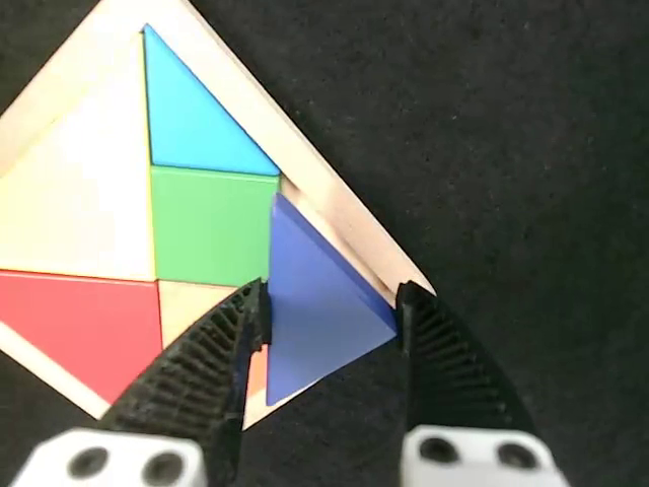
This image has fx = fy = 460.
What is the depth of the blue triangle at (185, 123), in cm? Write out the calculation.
Physical size ~ 2.4 cm
Edge pixels: (152, 153), (214, 98)
Apparent size = sqrt((214 - 152)**2 + (153 - 98)**2) = 83 px
Depth = focal length * physical size / apparent size = 460 * 2.4 / 83 = 13.3 cm
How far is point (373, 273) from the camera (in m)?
0.150
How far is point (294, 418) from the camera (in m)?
0.175
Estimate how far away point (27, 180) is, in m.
0.136
